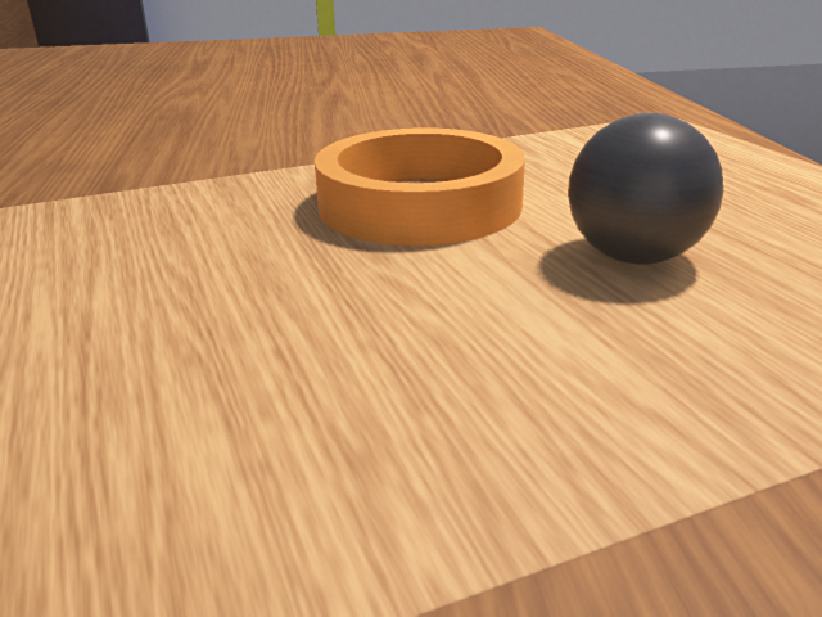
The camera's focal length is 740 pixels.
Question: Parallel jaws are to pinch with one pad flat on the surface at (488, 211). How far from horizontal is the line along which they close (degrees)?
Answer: 0

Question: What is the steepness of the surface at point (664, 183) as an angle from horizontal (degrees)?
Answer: 64

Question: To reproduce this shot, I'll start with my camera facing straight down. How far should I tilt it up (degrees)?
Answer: 61

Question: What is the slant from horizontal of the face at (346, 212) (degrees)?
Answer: 90

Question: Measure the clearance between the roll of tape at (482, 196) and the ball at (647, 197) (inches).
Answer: 1

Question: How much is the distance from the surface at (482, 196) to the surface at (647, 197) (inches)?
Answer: 3

